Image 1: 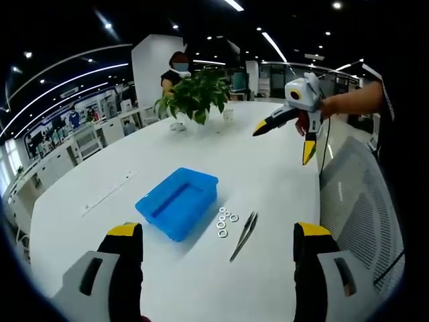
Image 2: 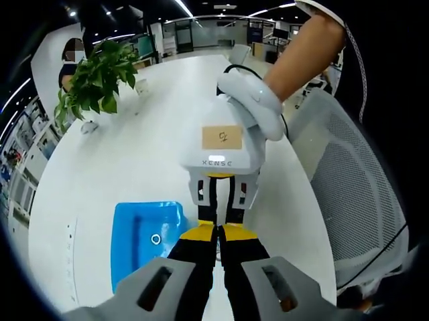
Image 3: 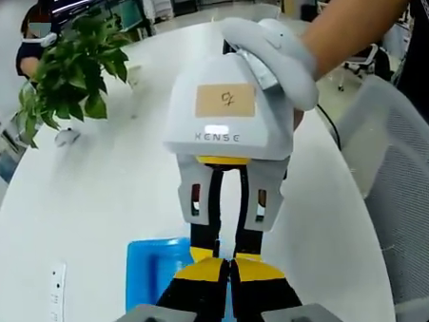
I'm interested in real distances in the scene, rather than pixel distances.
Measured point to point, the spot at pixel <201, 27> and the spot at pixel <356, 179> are 140.2 centimeters apart.
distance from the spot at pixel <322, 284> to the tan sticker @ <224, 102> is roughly 26.9 centimeters
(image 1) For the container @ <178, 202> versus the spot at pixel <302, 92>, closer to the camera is the spot at pixel <302, 92>.
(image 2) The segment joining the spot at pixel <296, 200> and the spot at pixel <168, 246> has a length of 24.5 centimeters.
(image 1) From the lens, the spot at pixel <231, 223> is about 27.1 centimeters away.
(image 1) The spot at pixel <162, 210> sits 30.6 centimeters from the camera.
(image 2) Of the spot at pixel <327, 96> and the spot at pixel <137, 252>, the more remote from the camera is the spot at pixel <327, 96>.
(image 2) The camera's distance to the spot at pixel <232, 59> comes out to 92.7 centimeters.
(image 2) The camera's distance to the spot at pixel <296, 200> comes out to 23.5 centimeters.
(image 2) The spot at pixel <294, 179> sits 26.3 centimeters from the camera.
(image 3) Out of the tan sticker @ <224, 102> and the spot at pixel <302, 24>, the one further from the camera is the spot at pixel <302, 24>.
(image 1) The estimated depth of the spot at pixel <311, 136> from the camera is 25.7 centimeters.
